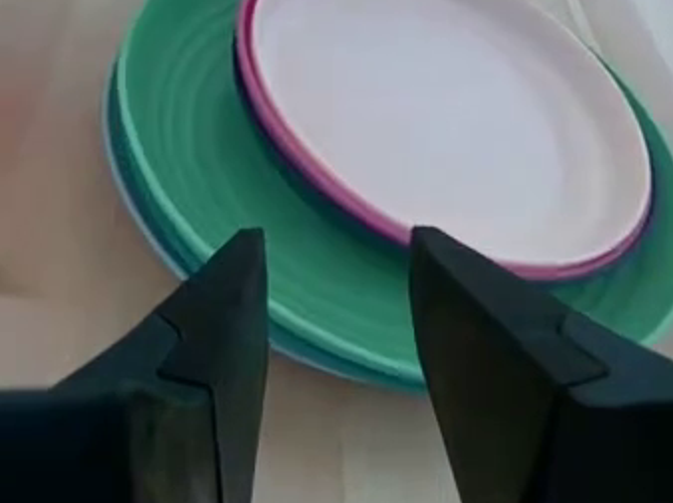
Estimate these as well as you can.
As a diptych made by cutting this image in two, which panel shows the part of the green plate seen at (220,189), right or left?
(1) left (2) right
(1)
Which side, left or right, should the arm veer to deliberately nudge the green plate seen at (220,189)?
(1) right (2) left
(2)
